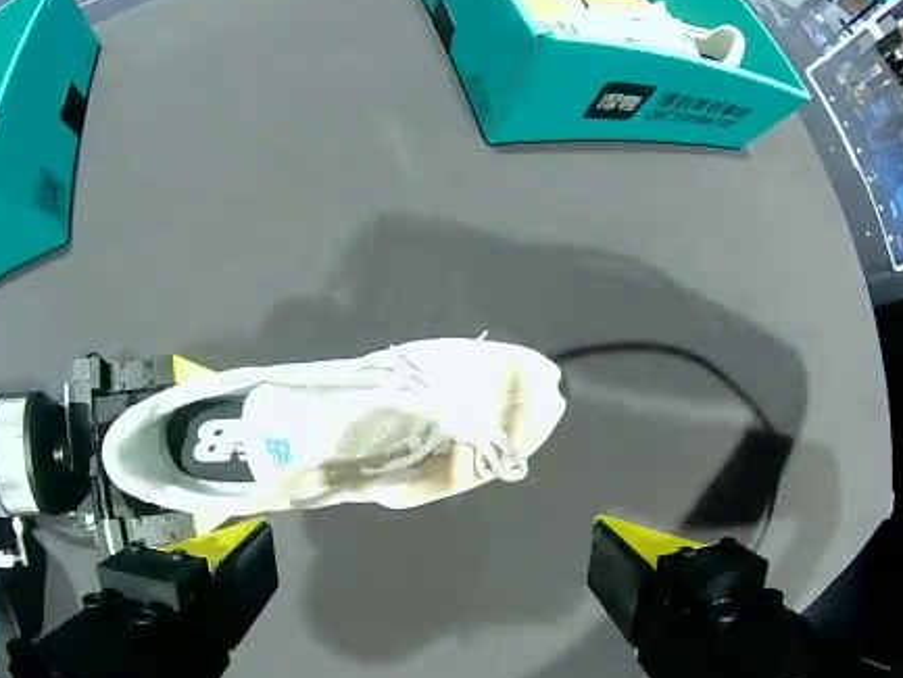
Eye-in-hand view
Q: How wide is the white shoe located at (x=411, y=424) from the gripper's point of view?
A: 3.1 inches.
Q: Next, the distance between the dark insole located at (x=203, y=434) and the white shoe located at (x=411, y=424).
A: 5.4 inches.
